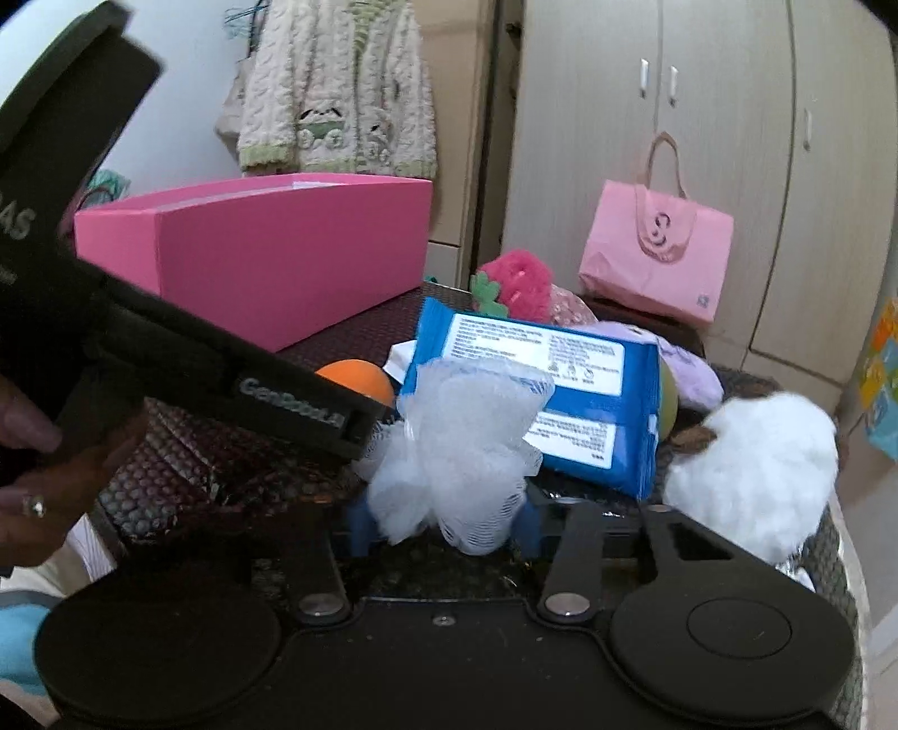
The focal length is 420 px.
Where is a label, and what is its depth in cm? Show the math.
Position in the image: (578, 361)
Opposite edges: (447, 338), (622, 370)
Size in the image = sqrt((622 - 447)**2 + (370 - 338)**2) = 178 px
Actual size ~ 9.2 cm
Distance = focal length * actual size / size in the image = 420 * 9.2 / 178 = 21.7 cm
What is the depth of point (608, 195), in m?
0.813
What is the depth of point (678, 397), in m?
0.224
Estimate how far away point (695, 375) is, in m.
0.228
